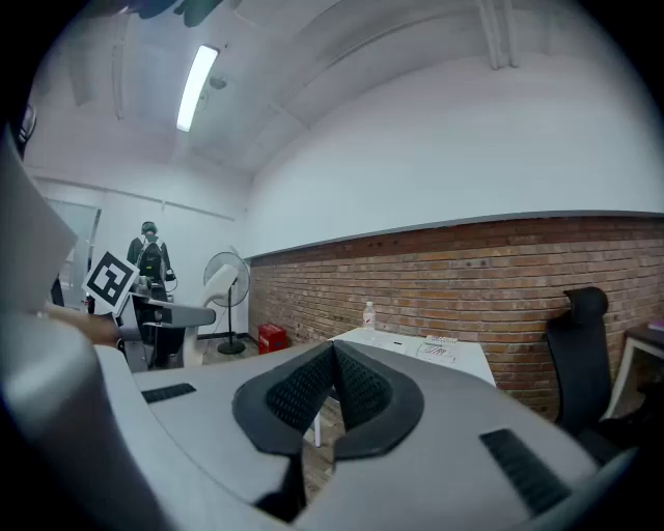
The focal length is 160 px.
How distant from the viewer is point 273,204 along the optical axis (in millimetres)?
2017

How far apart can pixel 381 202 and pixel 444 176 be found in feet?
1.398

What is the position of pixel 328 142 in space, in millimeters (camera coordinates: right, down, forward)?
(-54, -1301, 1423)

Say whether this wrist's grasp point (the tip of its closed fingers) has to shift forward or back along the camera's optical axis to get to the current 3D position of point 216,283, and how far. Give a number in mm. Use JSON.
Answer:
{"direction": "forward", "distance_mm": 112}

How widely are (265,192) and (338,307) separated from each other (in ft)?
7.122

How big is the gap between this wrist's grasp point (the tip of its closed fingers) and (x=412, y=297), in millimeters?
984

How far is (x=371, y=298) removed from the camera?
1117 mm

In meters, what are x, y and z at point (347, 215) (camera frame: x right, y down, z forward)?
(0.104, -0.379, 1.166)

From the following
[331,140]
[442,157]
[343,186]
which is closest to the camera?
[442,157]

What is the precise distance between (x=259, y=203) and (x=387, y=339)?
259.9 centimetres

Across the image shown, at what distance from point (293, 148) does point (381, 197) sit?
1.769 m

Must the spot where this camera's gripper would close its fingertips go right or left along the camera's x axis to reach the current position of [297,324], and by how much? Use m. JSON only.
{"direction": "left", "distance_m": 0.389}

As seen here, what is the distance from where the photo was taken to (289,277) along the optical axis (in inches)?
71.21

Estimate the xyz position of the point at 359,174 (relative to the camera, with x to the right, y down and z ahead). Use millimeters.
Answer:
(205, -708, 1126)

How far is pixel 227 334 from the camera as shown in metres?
2.372

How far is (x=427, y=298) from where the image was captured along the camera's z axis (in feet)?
2.848

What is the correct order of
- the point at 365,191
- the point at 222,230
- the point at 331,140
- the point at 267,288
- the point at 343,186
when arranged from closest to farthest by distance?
the point at 365,191, the point at 343,186, the point at 331,140, the point at 267,288, the point at 222,230

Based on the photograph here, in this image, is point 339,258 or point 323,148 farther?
point 323,148

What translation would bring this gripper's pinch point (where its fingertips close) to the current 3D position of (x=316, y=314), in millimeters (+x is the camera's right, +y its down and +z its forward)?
(-151, 428, 1352)

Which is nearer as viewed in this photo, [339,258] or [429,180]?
[429,180]

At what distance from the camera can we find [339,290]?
131.6 cm

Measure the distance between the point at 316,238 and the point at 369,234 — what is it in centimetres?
48.8

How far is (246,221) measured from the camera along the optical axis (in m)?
2.713

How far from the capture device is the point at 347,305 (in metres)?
1.252

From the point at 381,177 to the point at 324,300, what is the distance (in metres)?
1.112

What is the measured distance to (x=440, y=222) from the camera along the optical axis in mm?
760

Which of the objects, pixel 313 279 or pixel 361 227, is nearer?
pixel 361 227
